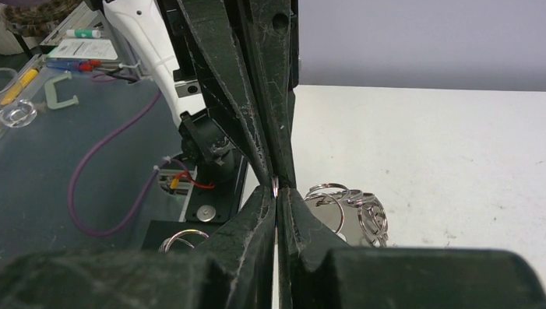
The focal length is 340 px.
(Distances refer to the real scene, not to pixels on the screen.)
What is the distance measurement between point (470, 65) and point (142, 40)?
2.130 ft

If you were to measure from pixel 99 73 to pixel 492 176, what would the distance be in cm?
84.2

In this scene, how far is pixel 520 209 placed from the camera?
518 mm

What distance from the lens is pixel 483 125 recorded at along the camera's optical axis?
637mm

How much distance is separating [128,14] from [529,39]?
727 mm

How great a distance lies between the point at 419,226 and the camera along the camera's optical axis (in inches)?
20.14

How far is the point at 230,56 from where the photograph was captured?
152 millimetres

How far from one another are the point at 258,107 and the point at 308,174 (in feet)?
1.435

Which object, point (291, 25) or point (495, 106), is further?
point (495, 106)

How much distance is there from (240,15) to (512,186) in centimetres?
58.1

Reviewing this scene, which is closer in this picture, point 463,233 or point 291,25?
point 291,25

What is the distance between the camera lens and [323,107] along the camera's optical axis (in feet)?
2.278

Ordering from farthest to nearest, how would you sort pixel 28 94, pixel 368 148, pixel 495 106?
pixel 28 94, pixel 495 106, pixel 368 148

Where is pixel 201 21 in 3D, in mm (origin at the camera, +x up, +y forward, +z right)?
(58, 147, -31)

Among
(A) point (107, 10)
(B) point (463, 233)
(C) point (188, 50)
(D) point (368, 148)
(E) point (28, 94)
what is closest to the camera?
(C) point (188, 50)

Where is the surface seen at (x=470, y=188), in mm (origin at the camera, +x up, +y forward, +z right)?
(-57, 549, 327)

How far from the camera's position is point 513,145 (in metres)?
0.603

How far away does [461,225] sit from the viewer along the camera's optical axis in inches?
19.98

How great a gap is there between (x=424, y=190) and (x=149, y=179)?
468 millimetres

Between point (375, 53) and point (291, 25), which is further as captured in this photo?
point (375, 53)

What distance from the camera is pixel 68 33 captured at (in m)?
0.909

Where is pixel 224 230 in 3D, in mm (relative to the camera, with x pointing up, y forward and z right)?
(-21, 95, -13)

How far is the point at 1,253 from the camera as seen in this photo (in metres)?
0.522
